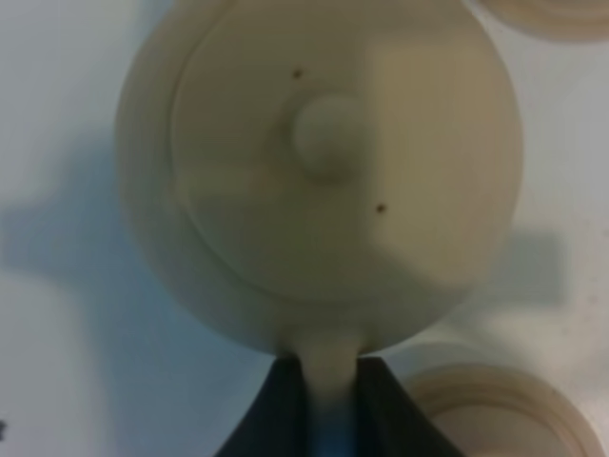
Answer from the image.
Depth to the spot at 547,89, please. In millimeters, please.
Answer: ~171 millimeters
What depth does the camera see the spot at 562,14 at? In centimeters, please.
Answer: ~17.0 centimeters
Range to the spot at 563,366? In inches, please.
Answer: ~6.8 inches
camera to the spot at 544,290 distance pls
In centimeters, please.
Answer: ~17.3 centimeters
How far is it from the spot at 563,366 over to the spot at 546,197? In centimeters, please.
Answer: ~5.0 centimeters
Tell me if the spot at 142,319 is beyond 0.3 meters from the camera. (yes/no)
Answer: no
